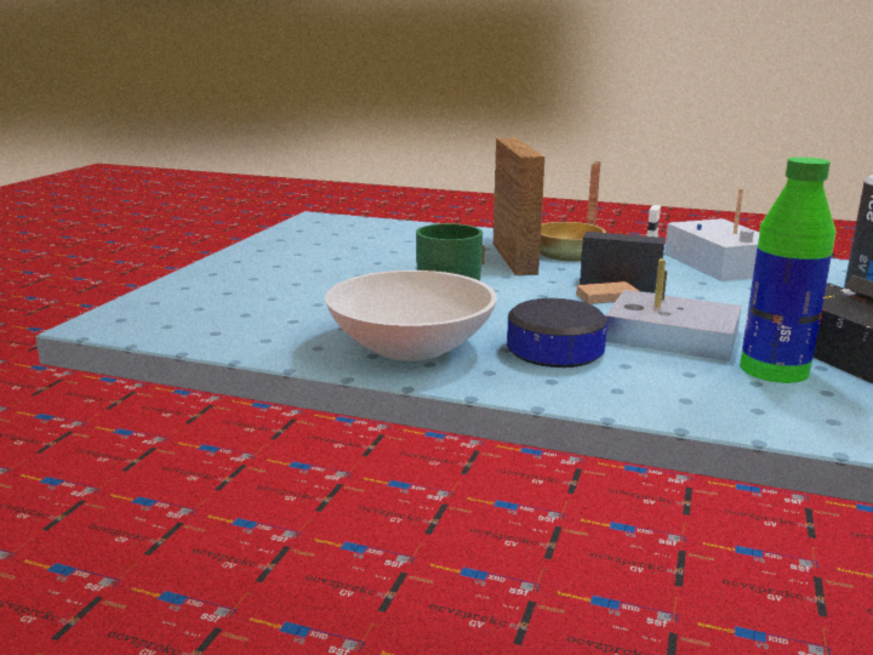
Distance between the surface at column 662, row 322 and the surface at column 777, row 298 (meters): 0.104 m
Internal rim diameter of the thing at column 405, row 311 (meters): 0.138 m
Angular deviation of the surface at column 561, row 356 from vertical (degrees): 0 deg
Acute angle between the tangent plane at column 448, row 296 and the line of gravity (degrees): 37 deg
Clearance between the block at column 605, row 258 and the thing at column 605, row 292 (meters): 0.004 m
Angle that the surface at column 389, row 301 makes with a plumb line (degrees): 42 deg
